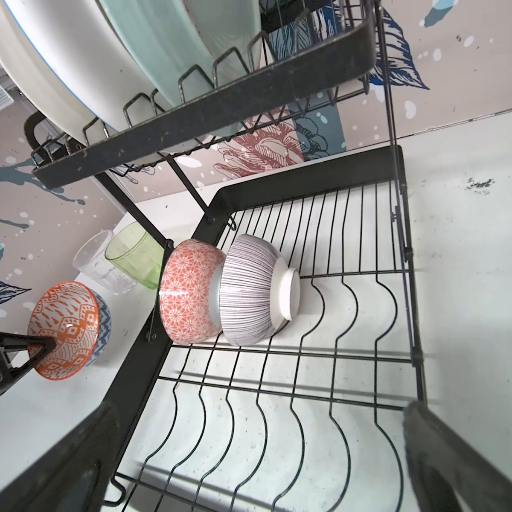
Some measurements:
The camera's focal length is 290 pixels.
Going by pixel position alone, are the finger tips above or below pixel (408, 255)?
Below.
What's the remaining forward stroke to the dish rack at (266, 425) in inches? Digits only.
4.0
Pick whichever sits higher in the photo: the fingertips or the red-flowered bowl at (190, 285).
The red-flowered bowl at (190, 285).
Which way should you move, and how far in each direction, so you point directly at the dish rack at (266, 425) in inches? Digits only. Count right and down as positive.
(+0.3, +6.1)
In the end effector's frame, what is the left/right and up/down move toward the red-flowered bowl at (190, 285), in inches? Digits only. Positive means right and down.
(-2.7, +2.8)
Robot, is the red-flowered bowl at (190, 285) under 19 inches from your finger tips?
Yes.
